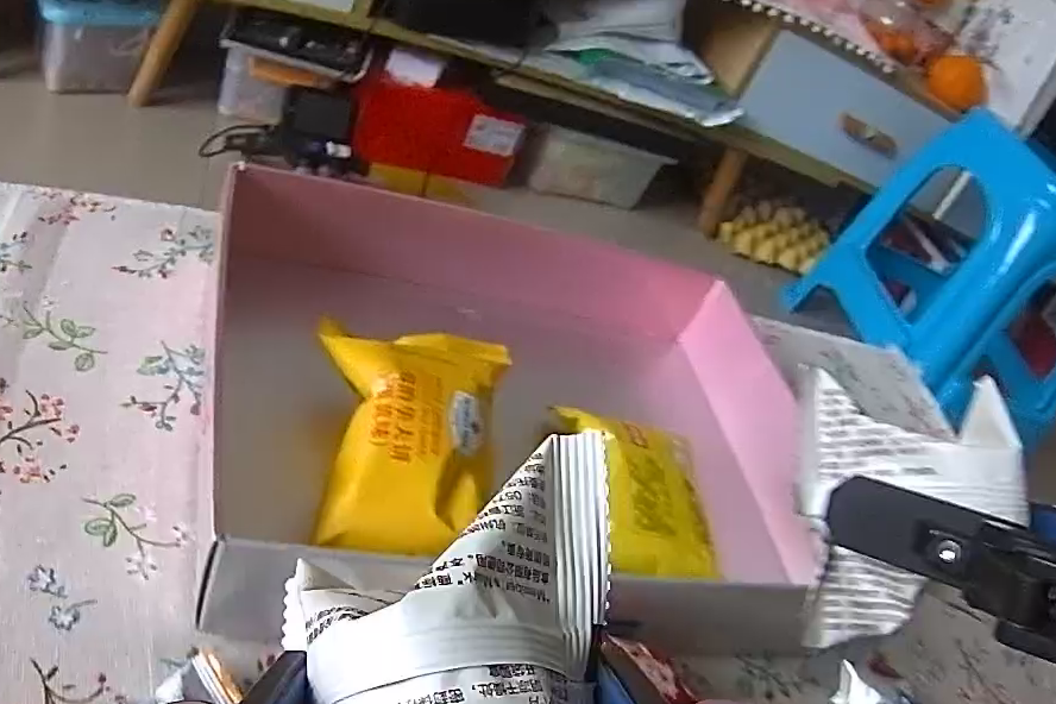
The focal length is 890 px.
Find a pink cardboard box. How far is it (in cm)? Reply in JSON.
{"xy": [607, 328], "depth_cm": 43.8}
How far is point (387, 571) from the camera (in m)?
0.235
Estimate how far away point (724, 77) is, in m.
1.134
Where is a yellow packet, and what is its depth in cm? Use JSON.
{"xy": [408, 478], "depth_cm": 26.7}
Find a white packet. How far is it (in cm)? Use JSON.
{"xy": [481, 655], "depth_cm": 12.1}
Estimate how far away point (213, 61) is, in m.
1.050
